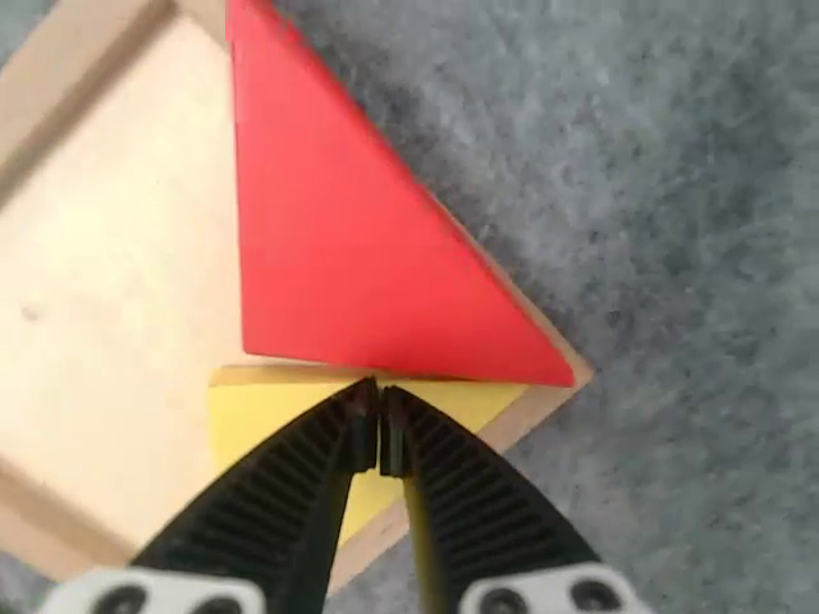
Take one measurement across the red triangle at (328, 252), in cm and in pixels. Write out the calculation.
Real size ≈ 4.4 cm
Opposite edges: (242, 326), (414, 180)
Size in the image = √((414 − 242)² + (326 − 180)²) = 226 px
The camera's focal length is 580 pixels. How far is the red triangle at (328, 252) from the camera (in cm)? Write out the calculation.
Distance from the camera = focal length × real size ÷ size in the image = 580 × 4.4 ÷ 226 = 11.3 cm
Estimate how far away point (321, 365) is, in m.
0.129
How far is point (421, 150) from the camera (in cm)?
11.9
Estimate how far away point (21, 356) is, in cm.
12.2
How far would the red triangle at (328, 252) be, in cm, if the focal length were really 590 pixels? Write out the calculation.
Distance from the camera = focal length × real size ÷ size in the image = 590 × 4.4 ÷ 226 = 11.5 cm
